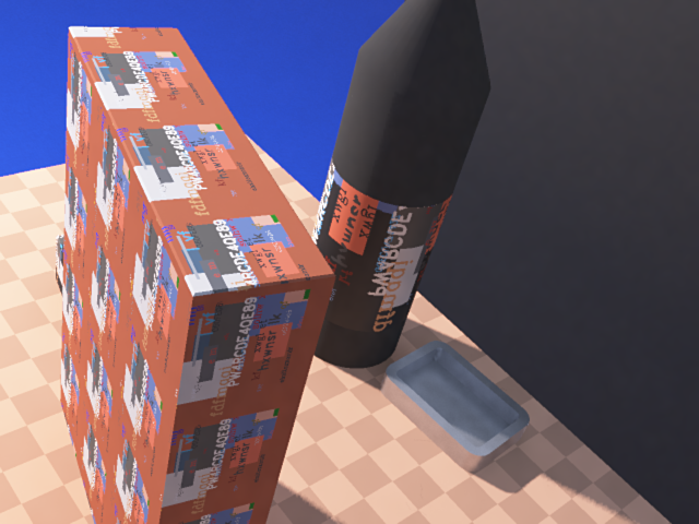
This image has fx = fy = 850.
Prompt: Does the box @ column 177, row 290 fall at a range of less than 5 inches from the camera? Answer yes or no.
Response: no

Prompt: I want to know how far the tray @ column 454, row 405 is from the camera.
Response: 25.2 inches

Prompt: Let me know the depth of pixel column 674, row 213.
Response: 30.3 inches

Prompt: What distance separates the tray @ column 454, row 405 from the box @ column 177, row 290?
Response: 15.2 inches

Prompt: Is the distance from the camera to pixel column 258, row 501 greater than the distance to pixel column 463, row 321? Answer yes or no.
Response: no

